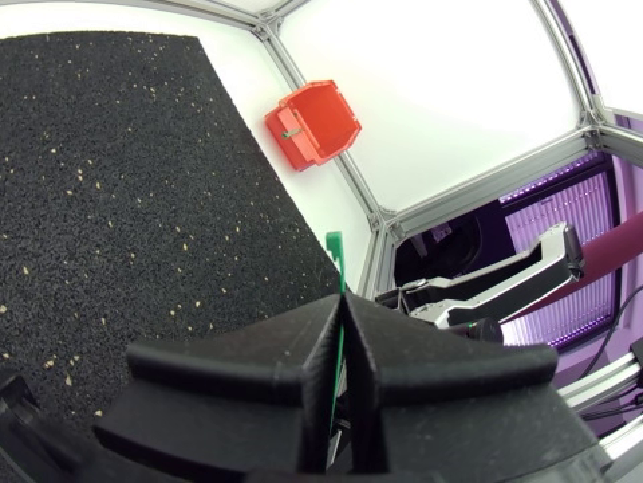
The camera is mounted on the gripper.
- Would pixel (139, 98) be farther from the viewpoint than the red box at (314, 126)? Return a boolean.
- false
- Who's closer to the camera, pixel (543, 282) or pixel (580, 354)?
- pixel (543, 282)
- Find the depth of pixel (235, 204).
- 38.5 cm
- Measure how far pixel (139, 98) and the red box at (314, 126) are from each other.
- 49.2 cm
